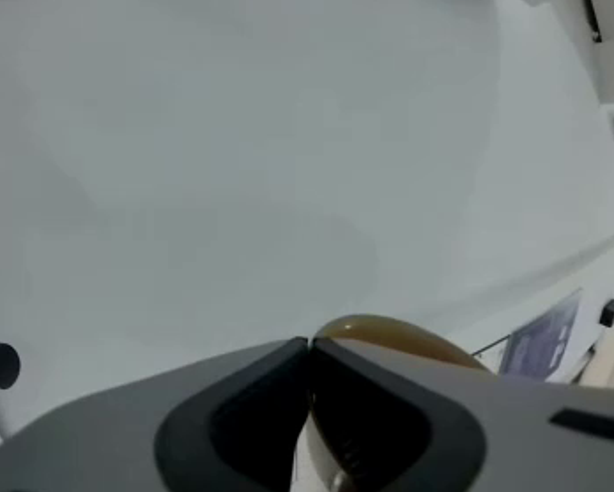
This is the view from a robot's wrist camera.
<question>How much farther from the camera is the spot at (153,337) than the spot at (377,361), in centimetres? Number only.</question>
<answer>19.7</answer>
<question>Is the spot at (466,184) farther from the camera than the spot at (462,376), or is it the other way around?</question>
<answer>spot at (466,184)</answer>
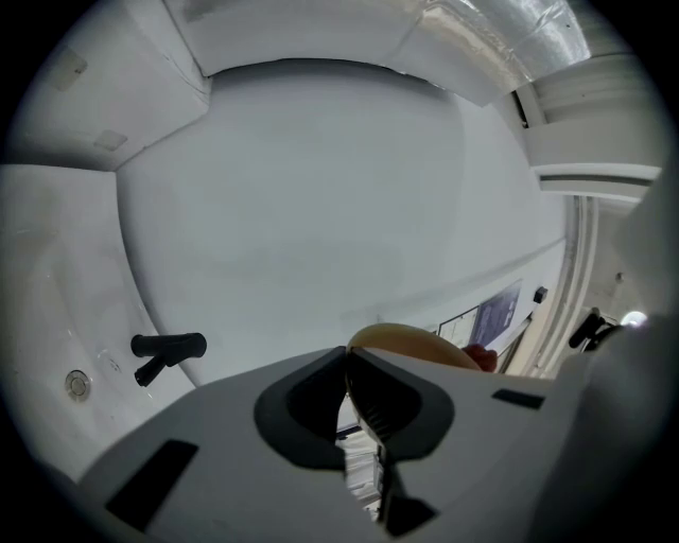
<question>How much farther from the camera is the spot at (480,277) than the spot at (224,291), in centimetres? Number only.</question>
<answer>20.2</answer>
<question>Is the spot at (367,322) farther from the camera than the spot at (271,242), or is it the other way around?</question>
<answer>spot at (367,322)</answer>
